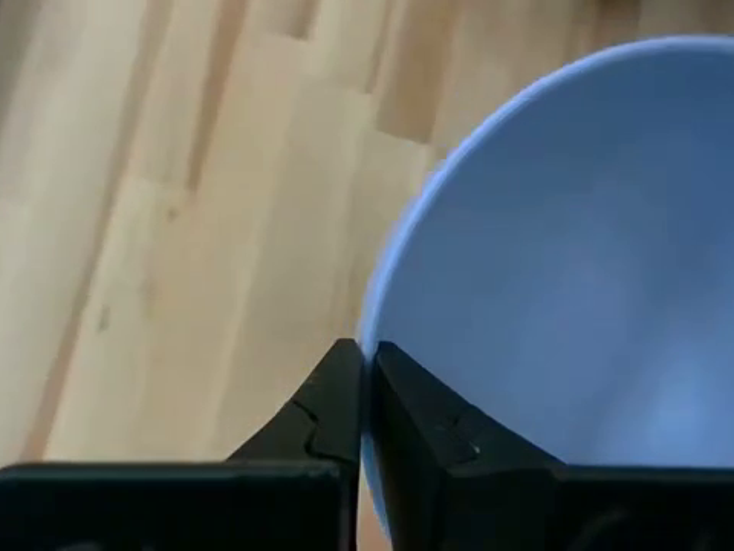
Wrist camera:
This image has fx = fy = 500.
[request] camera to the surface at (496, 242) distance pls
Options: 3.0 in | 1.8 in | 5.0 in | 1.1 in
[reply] 5.0 in
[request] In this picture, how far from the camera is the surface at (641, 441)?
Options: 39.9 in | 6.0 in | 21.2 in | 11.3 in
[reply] 6.0 in
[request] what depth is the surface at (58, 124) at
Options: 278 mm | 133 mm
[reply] 278 mm
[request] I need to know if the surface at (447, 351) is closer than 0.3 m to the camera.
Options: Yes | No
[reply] Yes
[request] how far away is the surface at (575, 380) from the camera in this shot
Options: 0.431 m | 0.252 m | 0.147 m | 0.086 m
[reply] 0.147 m
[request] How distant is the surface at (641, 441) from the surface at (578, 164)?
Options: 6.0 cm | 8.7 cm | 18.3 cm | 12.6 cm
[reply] 8.7 cm
